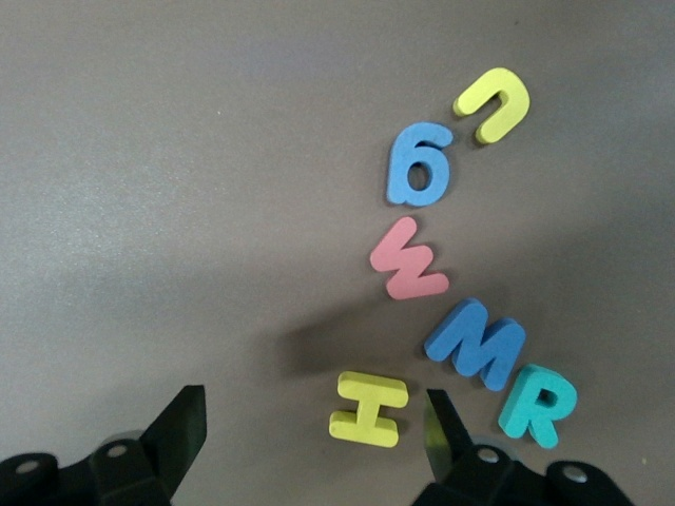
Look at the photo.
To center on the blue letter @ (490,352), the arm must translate right.
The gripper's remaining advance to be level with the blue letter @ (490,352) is 0.5 inches.
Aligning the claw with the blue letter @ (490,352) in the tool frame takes 2.9 inches right and 0.8 inches up.
